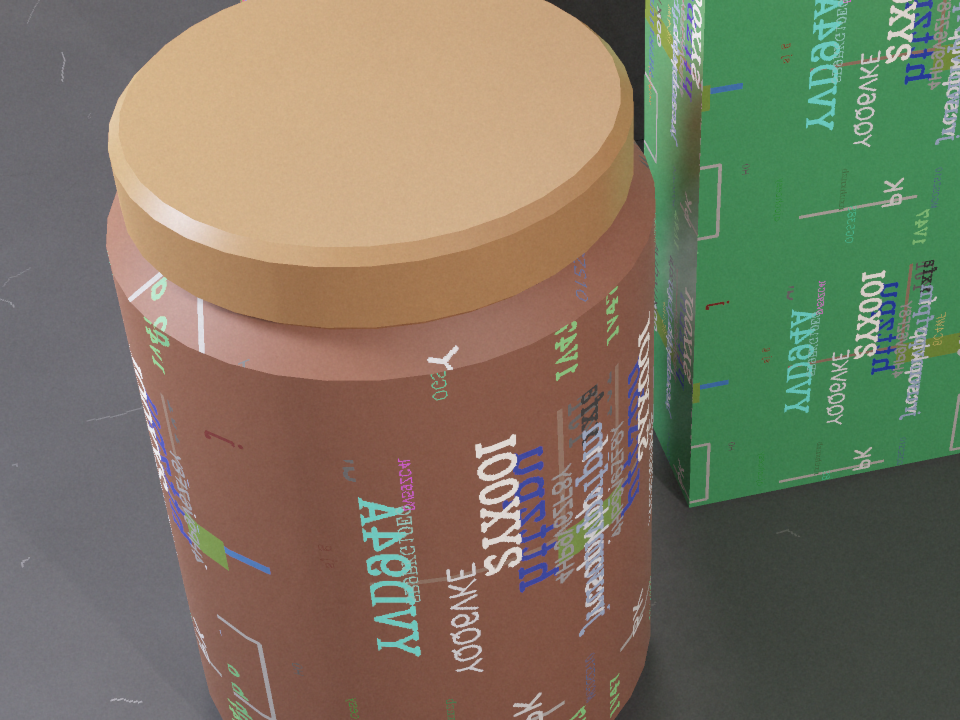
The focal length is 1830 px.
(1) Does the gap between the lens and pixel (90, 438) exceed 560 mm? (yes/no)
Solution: No.
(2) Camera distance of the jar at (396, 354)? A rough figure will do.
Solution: 265 mm.
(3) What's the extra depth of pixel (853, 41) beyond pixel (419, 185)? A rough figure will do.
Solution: 59 mm.
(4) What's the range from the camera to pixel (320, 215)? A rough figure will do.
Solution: 262 mm.
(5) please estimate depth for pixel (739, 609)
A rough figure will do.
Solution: 371 mm.
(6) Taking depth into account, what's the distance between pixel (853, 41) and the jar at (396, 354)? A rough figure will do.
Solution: 114 mm.
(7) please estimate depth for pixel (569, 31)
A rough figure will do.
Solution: 298 mm.
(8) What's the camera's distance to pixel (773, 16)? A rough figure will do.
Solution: 318 mm.
